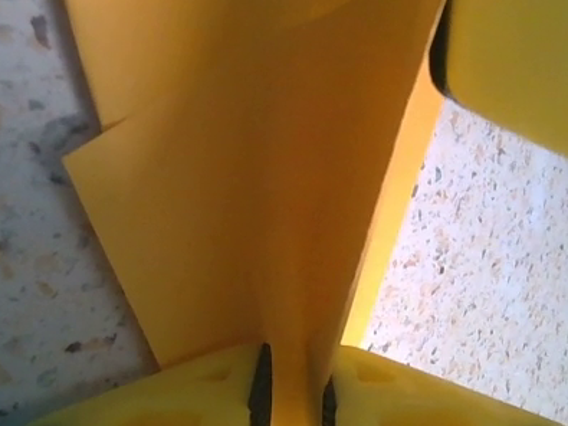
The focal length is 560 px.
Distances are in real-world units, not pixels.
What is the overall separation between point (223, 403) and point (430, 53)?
0.049 metres

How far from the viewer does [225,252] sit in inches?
3.31

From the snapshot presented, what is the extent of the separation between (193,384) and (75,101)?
0.130 ft

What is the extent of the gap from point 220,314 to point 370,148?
34 mm

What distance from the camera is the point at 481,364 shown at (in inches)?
6.76

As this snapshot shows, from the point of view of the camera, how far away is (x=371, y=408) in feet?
0.232

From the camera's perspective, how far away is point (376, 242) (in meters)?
0.117

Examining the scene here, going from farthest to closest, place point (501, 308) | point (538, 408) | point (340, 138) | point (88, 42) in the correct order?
point (538, 408) > point (501, 308) > point (340, 138) > point (88, 42)

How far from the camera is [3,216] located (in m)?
0.065

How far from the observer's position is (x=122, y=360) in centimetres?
8.1

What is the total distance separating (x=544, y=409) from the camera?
0.732ft

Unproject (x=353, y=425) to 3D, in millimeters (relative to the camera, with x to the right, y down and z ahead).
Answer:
(8, 25, 67)

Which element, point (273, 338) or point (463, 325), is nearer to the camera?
point (273, 338)

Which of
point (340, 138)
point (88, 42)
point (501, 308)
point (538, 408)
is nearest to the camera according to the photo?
point (88, 42)

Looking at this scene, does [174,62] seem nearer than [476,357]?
Yes

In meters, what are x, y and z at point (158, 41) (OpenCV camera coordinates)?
(-0.016, -0.022, 0.069)

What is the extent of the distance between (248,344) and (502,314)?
0.113m

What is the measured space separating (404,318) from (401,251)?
0.058 ft

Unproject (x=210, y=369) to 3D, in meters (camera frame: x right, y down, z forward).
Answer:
(-0.010, 0.022, 0.081)

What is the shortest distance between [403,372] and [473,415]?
0.012 m

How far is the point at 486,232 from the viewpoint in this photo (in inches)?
6.14

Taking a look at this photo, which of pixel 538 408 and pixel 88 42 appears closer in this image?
pixel 88 42

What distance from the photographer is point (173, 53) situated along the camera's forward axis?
0.071 meters
